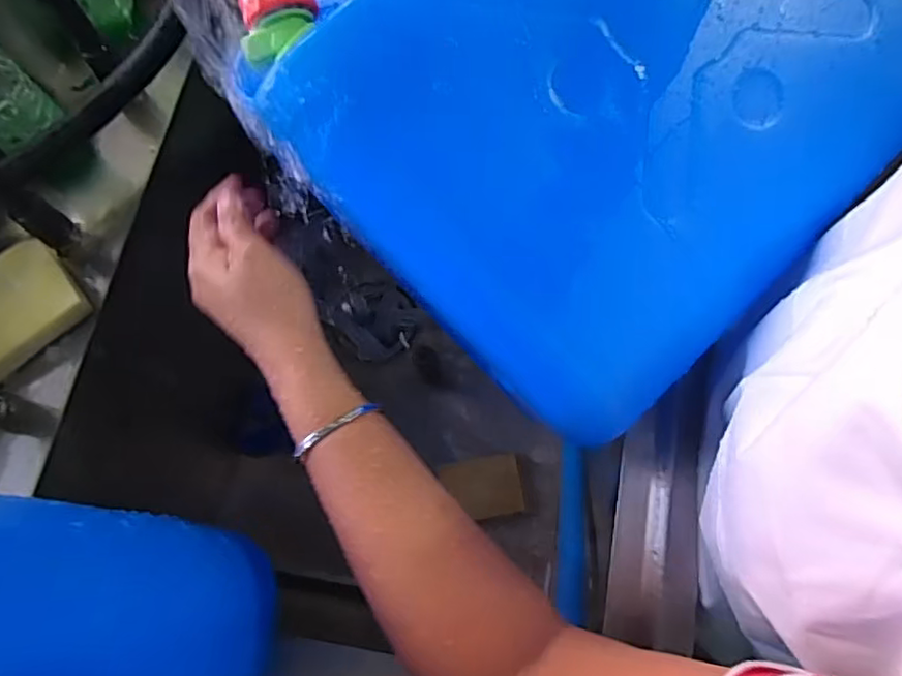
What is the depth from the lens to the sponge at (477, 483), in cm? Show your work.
Edges: (439, 479), (521, 463)
Real size parallel to the image plane ≈ 10.5 cm
Apparent size = sqrt((521 - 439)^2 + (479 - 463)^2) = 84 px
Focal length ≈ 640 px
Distance = focal length * real size / apparent size = 640 * 10.5 / 84 = 80.0 cm
